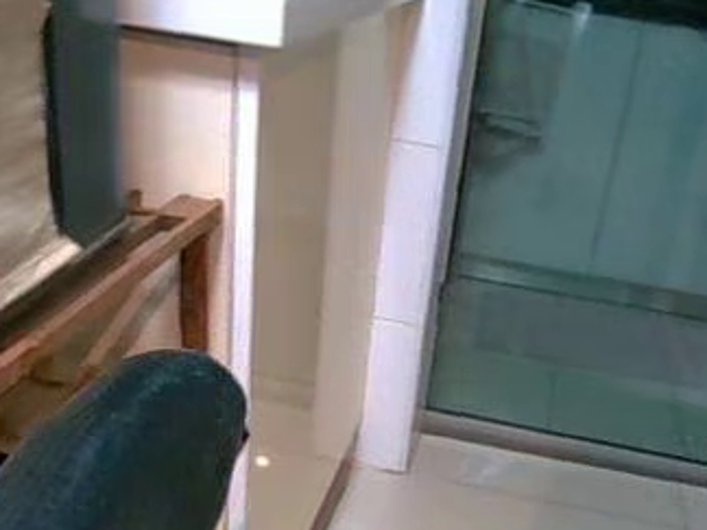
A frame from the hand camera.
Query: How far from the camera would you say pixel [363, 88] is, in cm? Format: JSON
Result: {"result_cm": 94.7}
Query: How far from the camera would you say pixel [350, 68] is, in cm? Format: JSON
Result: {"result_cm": 88.1}
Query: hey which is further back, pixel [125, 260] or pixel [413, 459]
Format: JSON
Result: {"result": "pixel [413, 459]"}
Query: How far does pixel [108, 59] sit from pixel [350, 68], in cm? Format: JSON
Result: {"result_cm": 38.8}
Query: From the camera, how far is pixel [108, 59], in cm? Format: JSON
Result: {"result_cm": 52.5}
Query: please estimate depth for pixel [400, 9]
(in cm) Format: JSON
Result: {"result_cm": 101.5}
